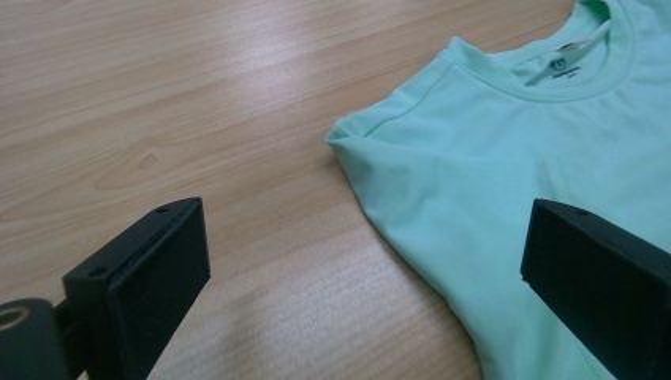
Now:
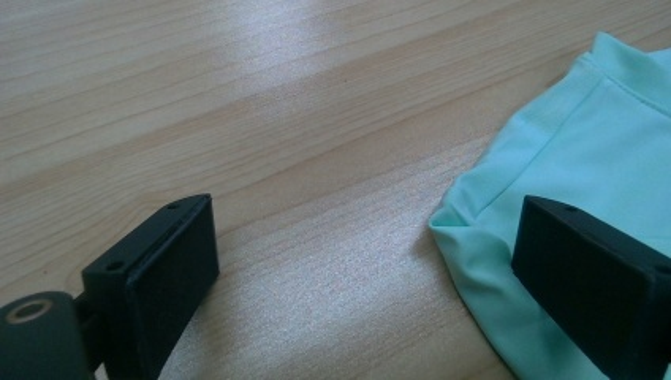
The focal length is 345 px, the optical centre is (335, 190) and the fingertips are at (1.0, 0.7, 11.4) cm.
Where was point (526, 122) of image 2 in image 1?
[403, 92]
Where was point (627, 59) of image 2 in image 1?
[468, 52]
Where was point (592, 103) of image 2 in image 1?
[446, 79]
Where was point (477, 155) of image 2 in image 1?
[365, 108]
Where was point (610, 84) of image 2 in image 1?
[457, 68]
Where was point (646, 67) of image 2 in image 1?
[479, 57]
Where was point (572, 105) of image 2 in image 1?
[432, 81]
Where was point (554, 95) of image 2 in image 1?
[421, 75]
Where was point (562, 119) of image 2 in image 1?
[426, 90]
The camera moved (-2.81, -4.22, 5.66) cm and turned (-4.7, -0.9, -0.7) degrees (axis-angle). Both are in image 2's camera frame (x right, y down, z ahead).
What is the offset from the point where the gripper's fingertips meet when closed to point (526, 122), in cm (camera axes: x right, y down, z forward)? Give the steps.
Same point in image 1: (403, 92)
Lens distortion: small
With the camera's turn undone = (403, 92) rotated by (4.7, 0.9, 0.7) degrees = (412, 61)
Shift in x = 412 - 526 = -114 px
Pixels from centre = 412 - 335 = 77 px
Depth = (focal length * move right - pixels from centre * move ahead) / shift = (345 * (-2.81) - 77 * 5.66) / (-114) = (-969.45 - 435.82) / (-114) = -1405.27 / (-114) = 12.3 cm
Right of the camera = (x - centre x) * depth / focal length = (526 - 335) * 12.3 / 345 = 6.8 cm
Down from the camera = (y - centre y) * depth / focal length = (122 - 190) * 12.3 / 345 = -2.4 cm
Offset = (right, down, depth) - fingertips = (6.8, -2.4, 12.3) - (1.0, 0.7, 11.4) = (5.8, -3.1, 0.9) cm
Between the fingers? no
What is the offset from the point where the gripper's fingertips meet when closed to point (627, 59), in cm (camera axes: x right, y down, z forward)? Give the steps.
Same point in image 1: (468, 52)
Lens distortion: small
With the camera's turn undone = (468, 52) rotated by (4.7, 0.9, 0.7) degrees = (481, 19)
Shift in x = 481 - 627 = -146 px
Pixels from centre = 481 - 335 = 146 px
Depth = (focal length * move right - pixels from centre * move ahead) / shift = (345 * (-2.81) - 146 * 5.66) / (-146) = (-969.45 - 826.36) / (-146) = -1795.81 / (-146) = 12.3 cm
Right of the camera = (x - centre x) * depth / focal length = (627 - 335) * 12.3 / 345 = 10.4 cm
Down from the camera = (y - centre y) * depth / focal length = (59 - 190) * 12.3 / 345 = -4.7 cm
Offset = (right, down, depth) - fingertips = (10.4, -4.7, 12.3) - (1.0, 0.7, 11.4) = (9.4, -5.4, 0.9) cm
Between the fingers? no
